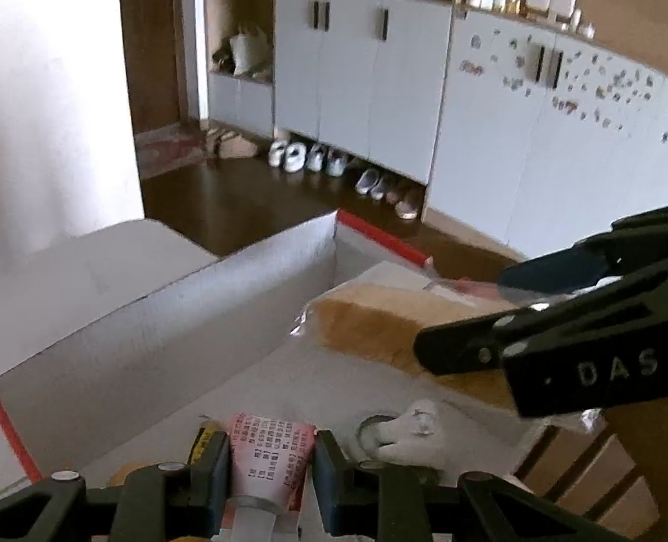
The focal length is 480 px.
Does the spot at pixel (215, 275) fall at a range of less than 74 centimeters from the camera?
yes
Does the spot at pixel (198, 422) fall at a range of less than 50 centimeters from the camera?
yes
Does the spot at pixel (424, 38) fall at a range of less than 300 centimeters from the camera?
yes
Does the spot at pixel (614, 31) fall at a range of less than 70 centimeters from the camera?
no
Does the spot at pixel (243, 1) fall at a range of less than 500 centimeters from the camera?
yes
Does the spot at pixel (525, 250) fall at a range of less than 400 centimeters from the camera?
yes
